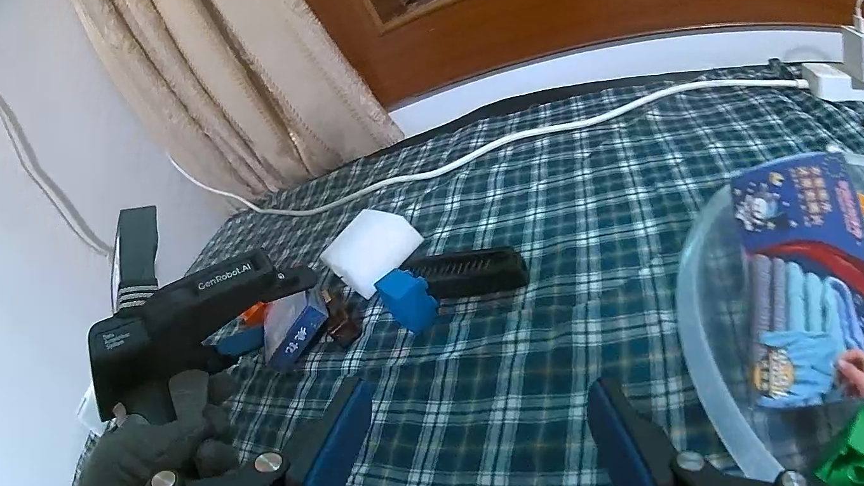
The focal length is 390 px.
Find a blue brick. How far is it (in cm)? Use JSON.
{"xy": [408, 298], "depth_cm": 22.8}
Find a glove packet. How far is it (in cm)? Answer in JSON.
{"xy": [810, 287], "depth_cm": 10.6}
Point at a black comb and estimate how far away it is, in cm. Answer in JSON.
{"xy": [471, 271], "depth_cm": 24.4}
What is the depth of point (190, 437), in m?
0.148
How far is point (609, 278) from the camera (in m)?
0.216
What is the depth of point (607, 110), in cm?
36.9
